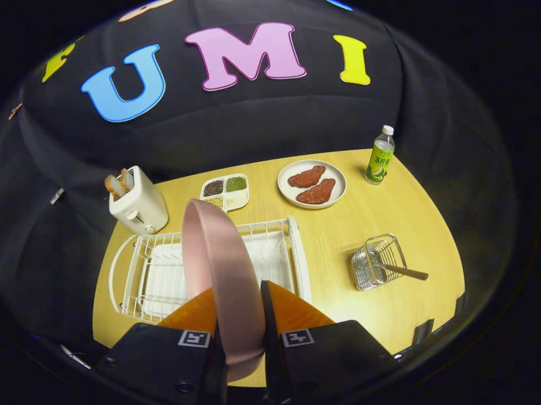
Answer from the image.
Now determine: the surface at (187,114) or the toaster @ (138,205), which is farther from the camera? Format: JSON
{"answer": "surface at (187,114)"}
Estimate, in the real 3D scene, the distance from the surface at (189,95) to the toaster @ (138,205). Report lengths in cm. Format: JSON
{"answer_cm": 43.2}
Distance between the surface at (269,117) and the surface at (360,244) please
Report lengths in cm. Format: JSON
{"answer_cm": 54.8}
